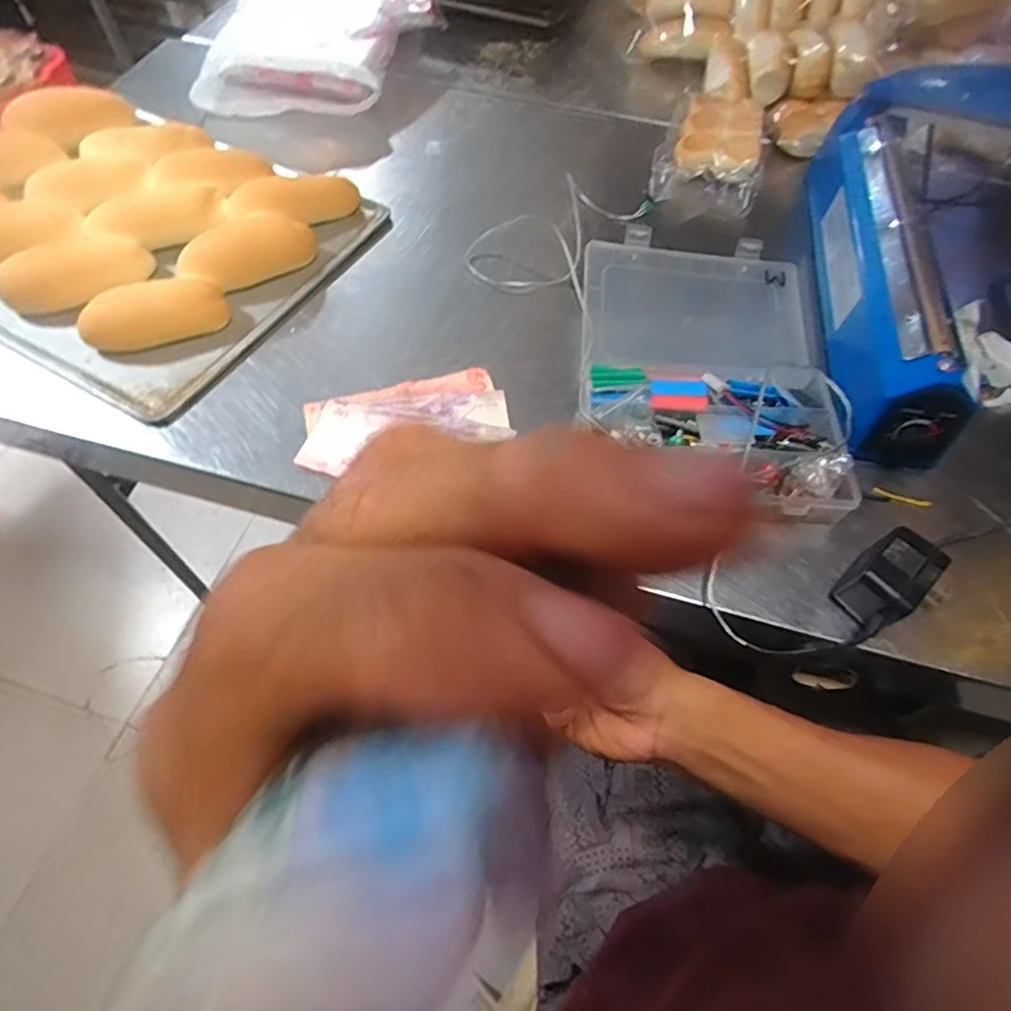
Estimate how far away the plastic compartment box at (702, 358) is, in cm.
51.5
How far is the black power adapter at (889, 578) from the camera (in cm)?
41.6
